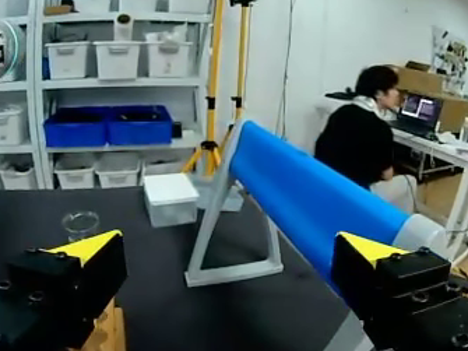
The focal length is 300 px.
What's the depth of the white box seen at 171,196 in this frame? Measure in centimetres. Roughly is fine. Leave out the unit. 59
Looking at the picture, what's the actual width of the white box seen at 171,196? Measure in centimetres. Roughly is fine. Leave out the unit. 11
